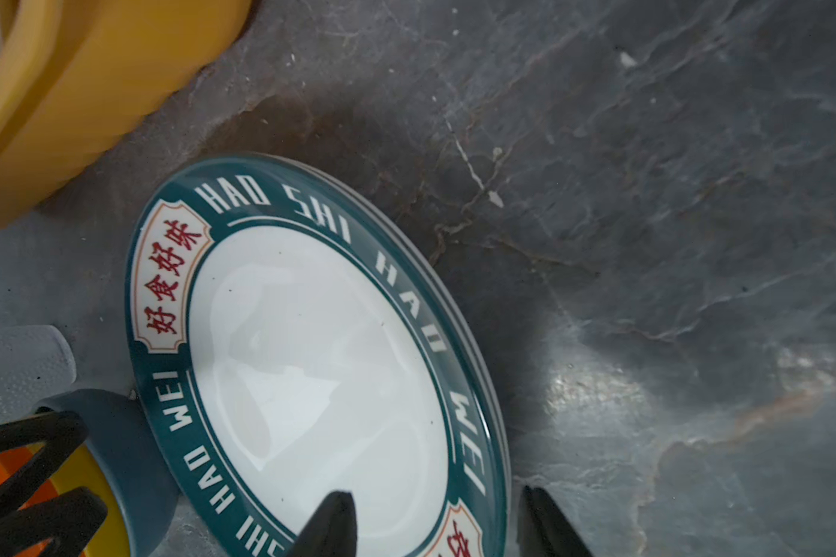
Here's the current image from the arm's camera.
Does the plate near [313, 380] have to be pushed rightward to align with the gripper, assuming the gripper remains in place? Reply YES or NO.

YES.

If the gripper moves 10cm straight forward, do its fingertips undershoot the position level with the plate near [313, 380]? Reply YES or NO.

NO.

